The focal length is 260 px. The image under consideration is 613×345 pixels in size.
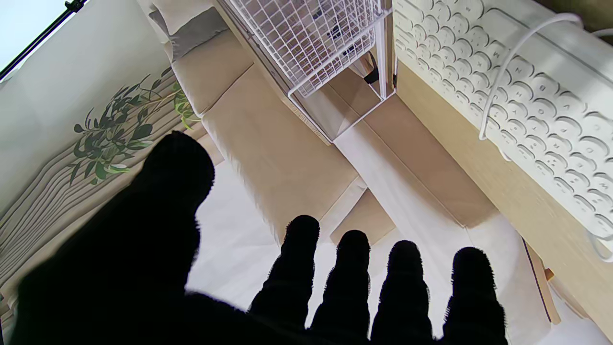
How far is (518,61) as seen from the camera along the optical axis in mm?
193

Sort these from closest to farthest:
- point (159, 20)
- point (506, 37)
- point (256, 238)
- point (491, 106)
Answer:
point (506, 37), point (491, 106), point (256, 238), point (159, 20)

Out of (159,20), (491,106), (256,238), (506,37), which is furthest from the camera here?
(159,20)

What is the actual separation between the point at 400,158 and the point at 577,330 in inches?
16.15

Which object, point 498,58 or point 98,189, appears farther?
point 98,189

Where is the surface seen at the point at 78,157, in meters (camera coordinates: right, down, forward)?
(-0.646, -0.046, 0.714)

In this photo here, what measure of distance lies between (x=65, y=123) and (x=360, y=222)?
0.906 meters

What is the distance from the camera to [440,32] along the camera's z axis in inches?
9.90

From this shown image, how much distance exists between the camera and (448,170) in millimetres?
494

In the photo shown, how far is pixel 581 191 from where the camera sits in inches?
8.52

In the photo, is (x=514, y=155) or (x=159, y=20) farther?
(x=159, y=20)

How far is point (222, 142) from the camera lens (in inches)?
23.18

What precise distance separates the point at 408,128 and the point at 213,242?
46.4 cm

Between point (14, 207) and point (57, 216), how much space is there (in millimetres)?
228

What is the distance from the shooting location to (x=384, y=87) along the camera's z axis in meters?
0.508

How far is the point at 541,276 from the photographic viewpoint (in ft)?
1.503

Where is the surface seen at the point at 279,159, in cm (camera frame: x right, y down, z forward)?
(-7.1, -3.2, 57.7)

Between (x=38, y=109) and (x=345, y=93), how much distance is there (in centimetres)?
99.9

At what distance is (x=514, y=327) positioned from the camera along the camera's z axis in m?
0.464

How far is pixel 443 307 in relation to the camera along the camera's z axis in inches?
18.83

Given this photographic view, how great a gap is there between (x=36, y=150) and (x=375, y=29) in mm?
1034

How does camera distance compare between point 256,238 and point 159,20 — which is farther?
point 159,20

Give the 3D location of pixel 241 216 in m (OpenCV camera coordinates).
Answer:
(-0.151, 0.089, 0.554)
